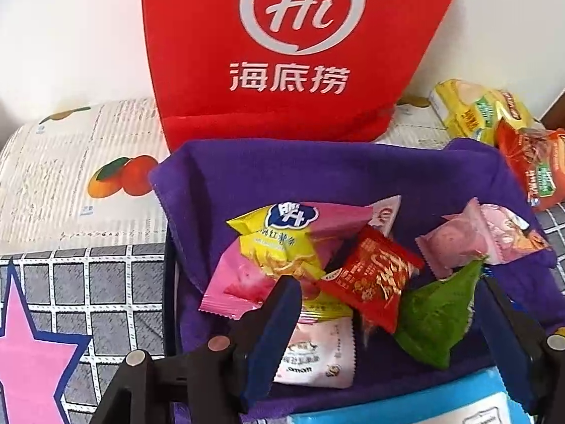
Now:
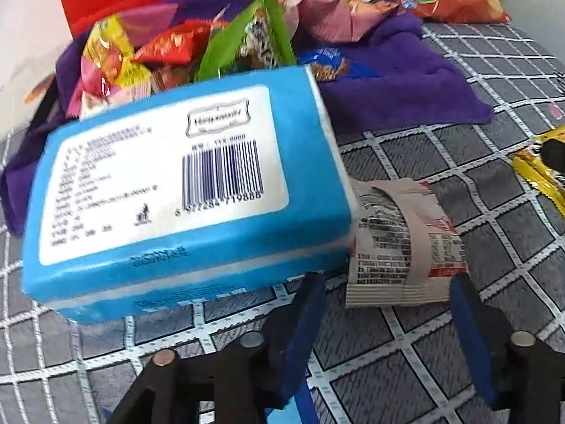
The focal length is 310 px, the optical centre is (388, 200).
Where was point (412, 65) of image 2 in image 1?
[546, 306]
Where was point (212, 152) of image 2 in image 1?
out of view
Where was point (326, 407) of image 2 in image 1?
out of view
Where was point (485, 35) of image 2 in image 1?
out of view
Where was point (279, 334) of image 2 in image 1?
on the gripper
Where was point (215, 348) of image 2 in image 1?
out of view
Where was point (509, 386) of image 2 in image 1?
on the gripper
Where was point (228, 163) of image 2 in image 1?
out of view
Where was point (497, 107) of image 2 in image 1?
out of view
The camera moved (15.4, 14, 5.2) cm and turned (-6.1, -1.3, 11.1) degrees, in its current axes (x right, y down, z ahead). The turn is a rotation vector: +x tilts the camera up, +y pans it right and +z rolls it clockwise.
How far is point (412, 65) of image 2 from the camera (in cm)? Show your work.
In image 1: (546, 306)
Lens distortion: too large to triangulate
Depth by eye ≈ 20.9 cm
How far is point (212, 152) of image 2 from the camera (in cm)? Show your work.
In image 1: out of view, so can't triangulate
Depth by eye ≈ 9.9 cm
